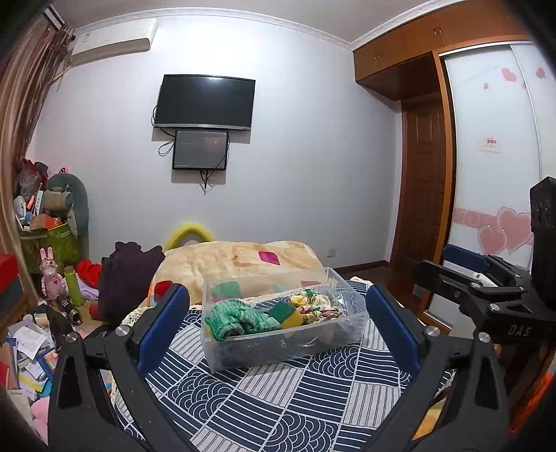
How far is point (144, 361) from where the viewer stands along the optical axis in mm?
61

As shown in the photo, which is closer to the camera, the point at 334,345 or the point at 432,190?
the point at 334,345

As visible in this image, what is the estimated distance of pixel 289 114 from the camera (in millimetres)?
1647

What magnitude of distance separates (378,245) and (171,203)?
2252mm

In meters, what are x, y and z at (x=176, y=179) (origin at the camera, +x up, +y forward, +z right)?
(0.337, 1.445, -0.759)

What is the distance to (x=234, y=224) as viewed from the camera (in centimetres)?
168.2

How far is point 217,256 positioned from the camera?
0.84 m

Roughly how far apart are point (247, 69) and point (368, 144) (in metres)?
1.43

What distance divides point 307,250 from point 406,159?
1949mm

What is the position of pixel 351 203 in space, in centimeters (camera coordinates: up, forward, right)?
(21.8, 206.9, 74.7)

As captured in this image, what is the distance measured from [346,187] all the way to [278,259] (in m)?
1.37

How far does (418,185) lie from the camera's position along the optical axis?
1.98 m

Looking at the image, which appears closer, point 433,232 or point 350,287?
point 350,287

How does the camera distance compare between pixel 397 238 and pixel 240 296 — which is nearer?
pixel 240 296

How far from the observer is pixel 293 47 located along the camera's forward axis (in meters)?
1.50

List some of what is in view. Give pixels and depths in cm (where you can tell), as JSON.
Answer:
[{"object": "clear plastic bin", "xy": [351, 325]}, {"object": "dark garment", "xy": [128, 278], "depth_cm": 60.8}, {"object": "yellow-green sponge", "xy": [290, 318], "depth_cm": 28.7}, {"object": "blue-and-white patterned bedspread", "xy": [278, 399], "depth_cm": 21.0}, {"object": "beige blanket", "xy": [240, 261], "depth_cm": 83.6}, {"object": "green knit cloth", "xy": [236, 318], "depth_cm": 25.0}]

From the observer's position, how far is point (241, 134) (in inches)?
60.93

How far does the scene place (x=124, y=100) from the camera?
3.700 feet
